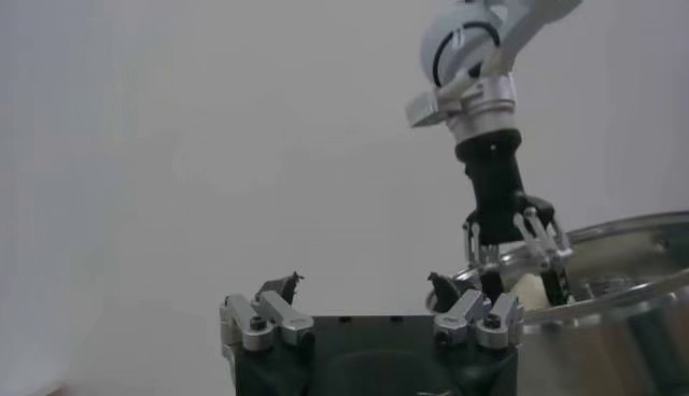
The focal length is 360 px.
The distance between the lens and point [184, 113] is 68 cm.
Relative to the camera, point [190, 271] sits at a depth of 66 cm.
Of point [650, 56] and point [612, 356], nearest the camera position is point [612, 356].
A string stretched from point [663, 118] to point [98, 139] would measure 112 cm.
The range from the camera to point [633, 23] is 72 cm.
